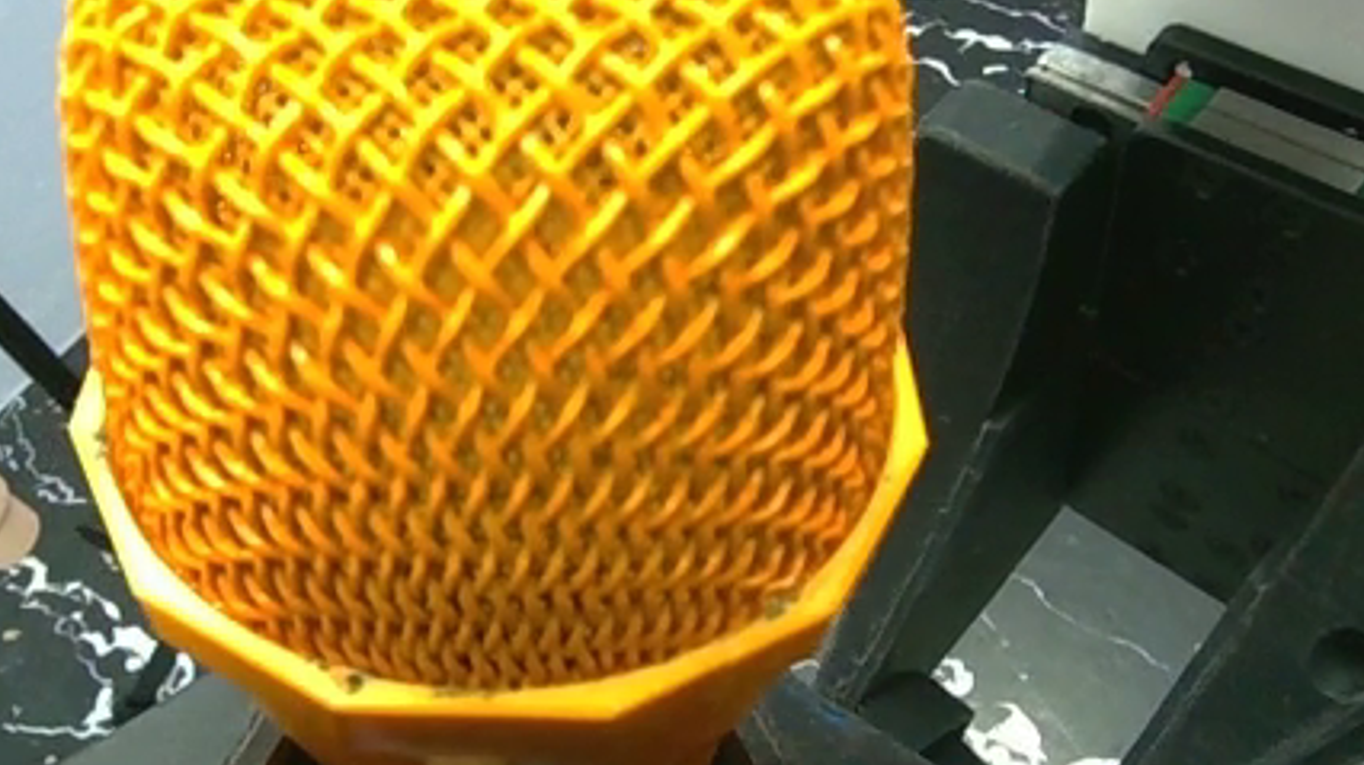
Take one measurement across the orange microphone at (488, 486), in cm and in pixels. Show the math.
Real span ≈ 5.1 cm
Opposite edges: (98, 497), (911, 475)
Span in pixels = √((911 − 98)² + (497 − 475)²) = 813 px
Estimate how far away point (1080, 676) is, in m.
0.453
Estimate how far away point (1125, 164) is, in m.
0.152
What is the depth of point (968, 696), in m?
0.458
